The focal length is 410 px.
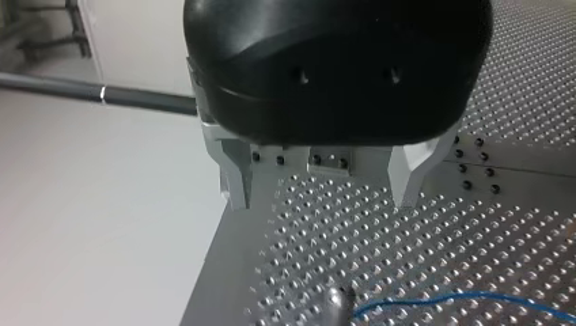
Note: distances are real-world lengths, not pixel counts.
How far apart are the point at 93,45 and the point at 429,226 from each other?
72.41 inches

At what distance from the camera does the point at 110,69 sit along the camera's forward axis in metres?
1.889

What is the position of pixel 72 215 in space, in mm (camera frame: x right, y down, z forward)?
(-717, 128, 1351)

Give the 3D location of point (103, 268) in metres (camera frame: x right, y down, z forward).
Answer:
(-0.549, 0.269, 1.205)

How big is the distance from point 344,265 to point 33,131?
5.635ft

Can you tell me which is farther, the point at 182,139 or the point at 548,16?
the point at 182,139

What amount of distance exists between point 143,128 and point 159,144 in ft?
0.454

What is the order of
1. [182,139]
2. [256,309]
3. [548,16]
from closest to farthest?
[256,309] → [548,16] → [182,139]

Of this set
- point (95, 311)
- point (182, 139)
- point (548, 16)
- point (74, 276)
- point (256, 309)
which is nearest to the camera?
point (256, 309)

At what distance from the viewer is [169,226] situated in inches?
53.51

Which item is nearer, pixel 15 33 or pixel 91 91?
pixel 91 91

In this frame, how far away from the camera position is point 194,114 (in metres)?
0.637

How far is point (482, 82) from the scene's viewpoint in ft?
2.175

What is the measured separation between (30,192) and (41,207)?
3.66 inches

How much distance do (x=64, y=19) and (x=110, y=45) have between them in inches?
14.97

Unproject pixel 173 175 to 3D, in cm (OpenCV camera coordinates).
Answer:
(-44.6, 0.0, 154.0)

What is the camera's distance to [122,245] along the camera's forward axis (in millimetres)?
1276

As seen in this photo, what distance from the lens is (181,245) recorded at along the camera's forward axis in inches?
51.51

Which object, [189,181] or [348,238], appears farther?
[189,181]

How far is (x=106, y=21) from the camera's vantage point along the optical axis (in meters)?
1.732

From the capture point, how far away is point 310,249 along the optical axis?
38.5 centimetres

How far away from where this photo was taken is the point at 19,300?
110.3 cm

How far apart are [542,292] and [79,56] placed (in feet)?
7.484
